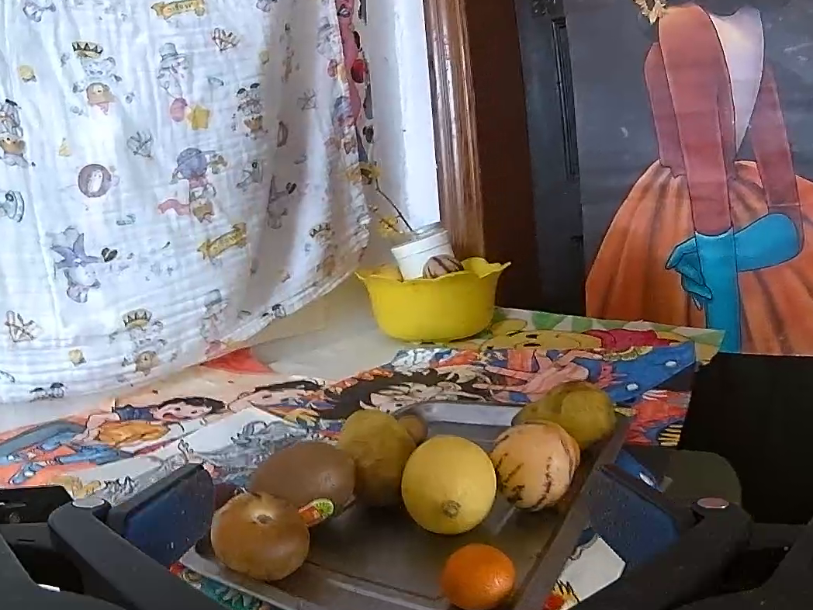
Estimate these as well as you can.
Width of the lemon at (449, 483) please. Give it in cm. 5.4 cm
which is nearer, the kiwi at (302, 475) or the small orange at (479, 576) The small orange
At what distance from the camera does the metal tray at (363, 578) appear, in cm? 28.0 cm
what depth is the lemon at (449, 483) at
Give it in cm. 30.3 cm
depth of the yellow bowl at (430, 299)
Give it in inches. 29.5 in
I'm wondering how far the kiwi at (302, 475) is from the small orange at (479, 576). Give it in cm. 12.1 cm
